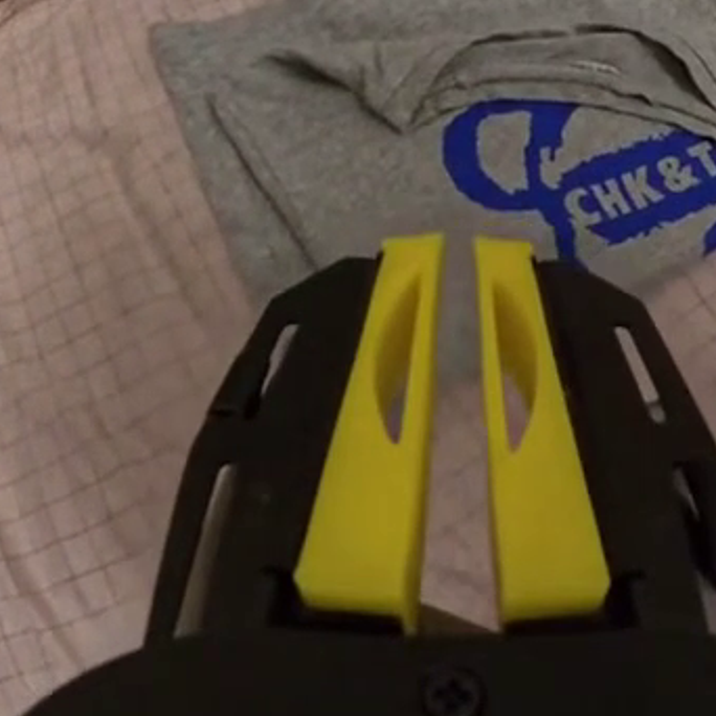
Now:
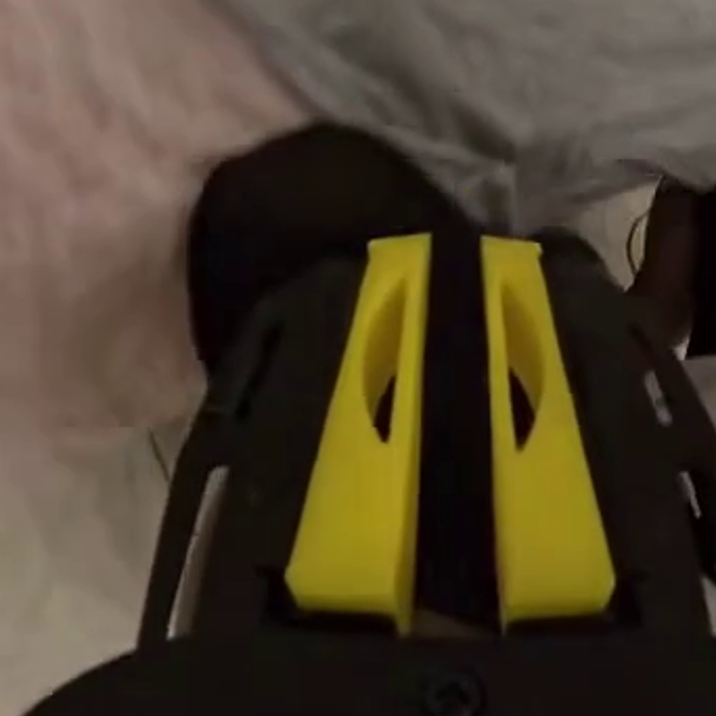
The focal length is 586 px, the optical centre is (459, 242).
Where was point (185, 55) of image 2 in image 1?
hidden
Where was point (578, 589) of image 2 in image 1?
on the gripper
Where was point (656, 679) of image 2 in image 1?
on the gripper
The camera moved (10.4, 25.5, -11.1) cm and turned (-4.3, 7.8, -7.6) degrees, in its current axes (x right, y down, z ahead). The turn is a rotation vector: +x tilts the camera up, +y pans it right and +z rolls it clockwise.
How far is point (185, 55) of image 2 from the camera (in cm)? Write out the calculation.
Same point in image 1: hidden, so can't triangulate
Depth by eye ~ 40.1 cm
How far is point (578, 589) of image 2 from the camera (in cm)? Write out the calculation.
Same point in image 1: it moves with the camera, so can't triangulate
Depth by eye ~ 6.2 cm
